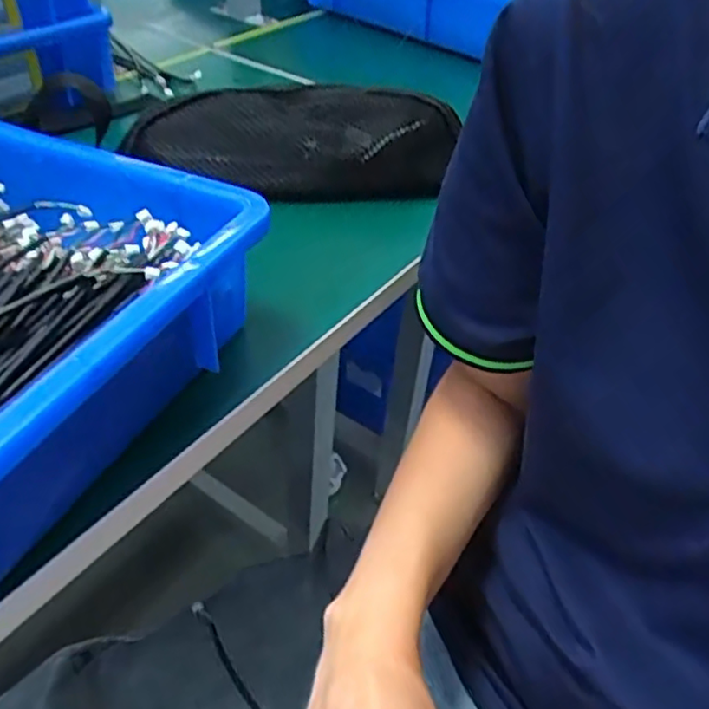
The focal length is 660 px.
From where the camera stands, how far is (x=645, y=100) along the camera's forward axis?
238mm

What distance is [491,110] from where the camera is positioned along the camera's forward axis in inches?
11.69

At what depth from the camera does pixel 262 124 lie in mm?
483

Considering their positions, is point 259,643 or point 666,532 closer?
point 666,532

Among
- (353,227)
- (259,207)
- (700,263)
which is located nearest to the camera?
(700,263)

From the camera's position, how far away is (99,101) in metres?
0.55

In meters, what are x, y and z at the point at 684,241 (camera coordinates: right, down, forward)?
(0.122, -0.042, 0.244)

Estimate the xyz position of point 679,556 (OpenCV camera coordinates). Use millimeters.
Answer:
(150, 94, 305)

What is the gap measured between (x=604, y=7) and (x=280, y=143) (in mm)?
281

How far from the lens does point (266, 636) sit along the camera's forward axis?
49.2 cm

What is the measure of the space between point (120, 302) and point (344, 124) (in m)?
0.26

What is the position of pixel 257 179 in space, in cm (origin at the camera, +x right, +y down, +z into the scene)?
(-6.9, -12.5, 47.3)

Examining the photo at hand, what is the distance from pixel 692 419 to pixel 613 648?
136mm

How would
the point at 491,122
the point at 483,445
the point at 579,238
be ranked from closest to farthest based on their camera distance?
the point at 579,238 → the point at 491,122 → the point at 483,445

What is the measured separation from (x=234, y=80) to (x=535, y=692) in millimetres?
591

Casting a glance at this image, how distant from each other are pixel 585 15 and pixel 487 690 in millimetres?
365

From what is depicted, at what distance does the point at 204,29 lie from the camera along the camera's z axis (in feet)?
2.65

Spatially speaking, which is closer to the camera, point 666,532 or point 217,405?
point 666,532

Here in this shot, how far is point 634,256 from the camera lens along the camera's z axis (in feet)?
0.84

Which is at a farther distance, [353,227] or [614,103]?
[353,227]

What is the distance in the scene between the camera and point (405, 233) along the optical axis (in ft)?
1.55

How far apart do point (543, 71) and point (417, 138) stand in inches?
9.47

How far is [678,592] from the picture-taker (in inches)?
12.25
